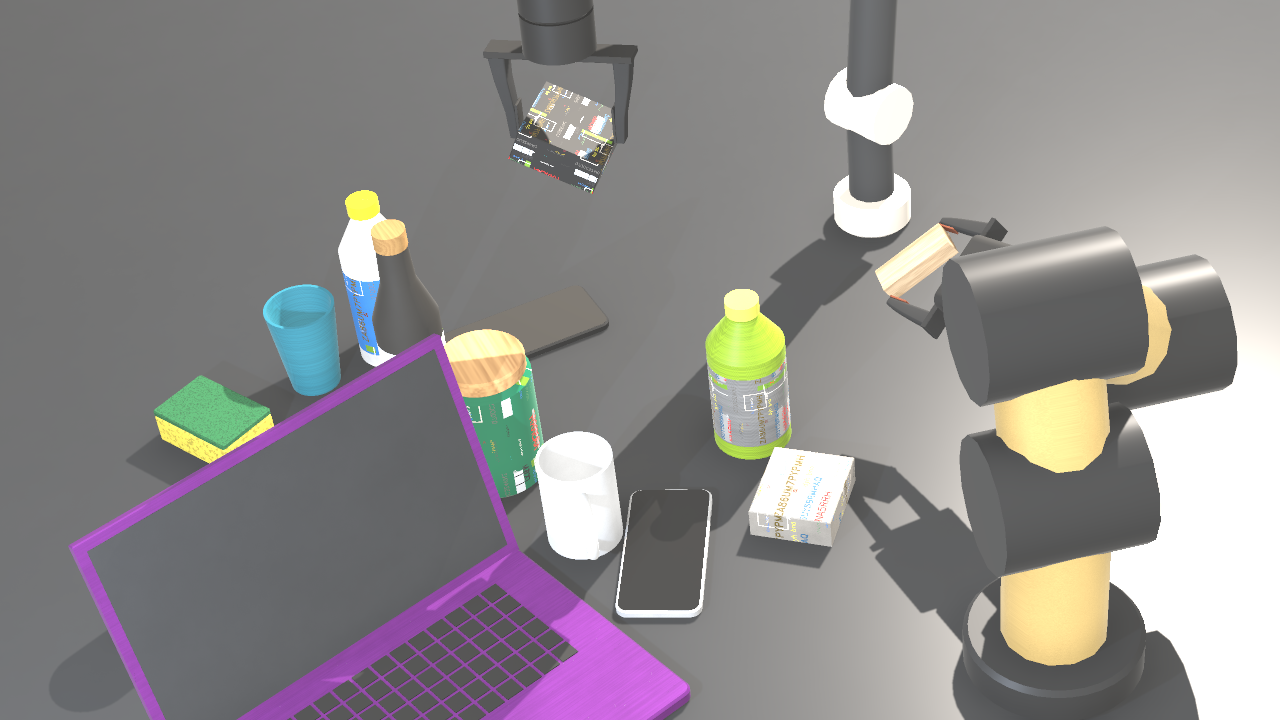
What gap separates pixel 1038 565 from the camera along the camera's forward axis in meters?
1.633

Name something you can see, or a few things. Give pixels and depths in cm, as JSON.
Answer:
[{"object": "box", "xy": [802, 496], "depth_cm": 190.4}, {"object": "block", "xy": [916, 261], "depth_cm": 193.9}]

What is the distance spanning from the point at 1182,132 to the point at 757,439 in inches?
25.55

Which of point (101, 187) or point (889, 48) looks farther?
point (101, 187)

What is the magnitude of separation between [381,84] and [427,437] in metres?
0.809

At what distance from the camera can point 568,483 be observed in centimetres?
185.6

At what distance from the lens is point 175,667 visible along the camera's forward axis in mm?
1737

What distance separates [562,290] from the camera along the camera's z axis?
2.195m

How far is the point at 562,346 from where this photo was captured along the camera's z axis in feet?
7.020

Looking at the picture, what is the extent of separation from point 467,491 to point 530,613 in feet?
0.379

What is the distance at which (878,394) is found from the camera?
2041mm

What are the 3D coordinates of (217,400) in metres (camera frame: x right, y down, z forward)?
(-0.392, 0.038, 2.069)

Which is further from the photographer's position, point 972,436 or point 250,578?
point 250,578

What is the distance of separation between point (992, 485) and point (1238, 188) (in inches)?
29.75

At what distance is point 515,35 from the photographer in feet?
8.518

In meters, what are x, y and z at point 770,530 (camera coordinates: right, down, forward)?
(0.111, 0.146, 1.903)

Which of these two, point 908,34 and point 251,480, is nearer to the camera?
point 251,480

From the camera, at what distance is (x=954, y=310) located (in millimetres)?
1614
